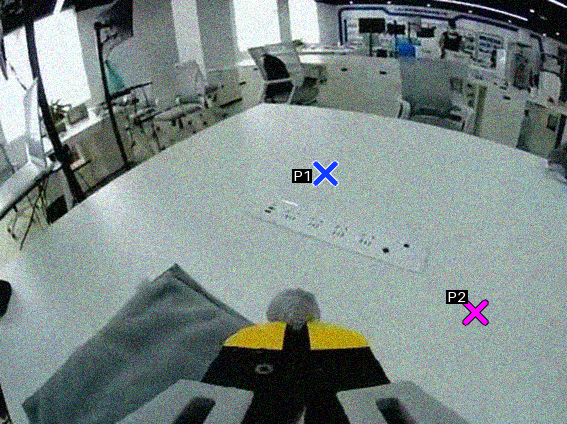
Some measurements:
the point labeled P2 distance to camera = 9 inches
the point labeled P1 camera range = 21 inches
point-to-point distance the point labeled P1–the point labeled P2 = 15 inches
